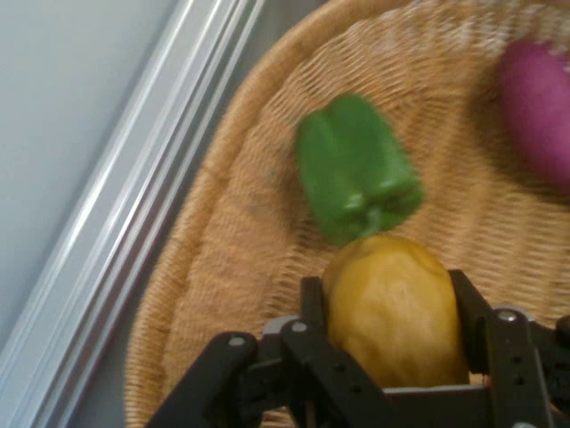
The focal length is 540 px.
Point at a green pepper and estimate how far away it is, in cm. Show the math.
Pixel: (361, 185)
Edges: (305, 194), (399, 143)
Span in pixels = sqrt((399 - 305)^2 + (194 - 143)^2) = 107 px
Actual span ≈ 6.1 cm
Depth = focal length * actual span / span in pixels = 540 * 6.1 / 107 = 30.8 cm
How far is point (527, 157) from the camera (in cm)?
32.7
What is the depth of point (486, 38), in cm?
34.7
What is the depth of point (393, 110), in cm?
36.2
